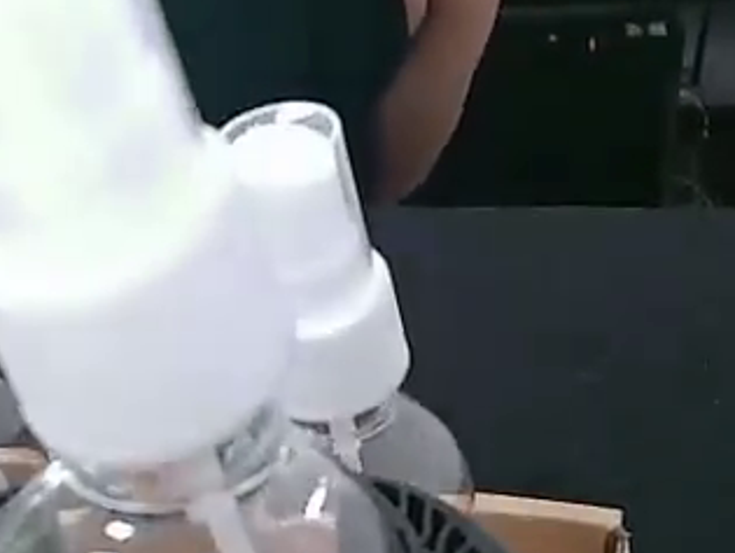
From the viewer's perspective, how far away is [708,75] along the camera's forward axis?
6.286 feet

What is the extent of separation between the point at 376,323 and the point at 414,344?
203 mm

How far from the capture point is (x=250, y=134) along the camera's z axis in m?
0.142

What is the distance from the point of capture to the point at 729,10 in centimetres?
184.5

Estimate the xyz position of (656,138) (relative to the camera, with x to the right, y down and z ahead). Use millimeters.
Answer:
(494, -235, 1901)

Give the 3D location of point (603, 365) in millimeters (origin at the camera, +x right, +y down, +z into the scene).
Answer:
(72, 28, 335)

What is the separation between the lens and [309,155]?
0.139 m

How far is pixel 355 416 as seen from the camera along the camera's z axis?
15.6cm

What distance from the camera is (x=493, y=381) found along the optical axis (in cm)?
33.2

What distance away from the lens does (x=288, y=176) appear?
0.137m

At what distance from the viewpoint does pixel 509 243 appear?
40.0cm

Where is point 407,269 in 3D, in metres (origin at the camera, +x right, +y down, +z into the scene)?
(0.014, -0.002, 0.392)

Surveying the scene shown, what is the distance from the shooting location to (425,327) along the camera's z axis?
1.177 ft

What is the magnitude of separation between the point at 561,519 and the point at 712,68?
1.828 m

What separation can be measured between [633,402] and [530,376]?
3.1cm

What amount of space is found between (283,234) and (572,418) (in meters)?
0.194
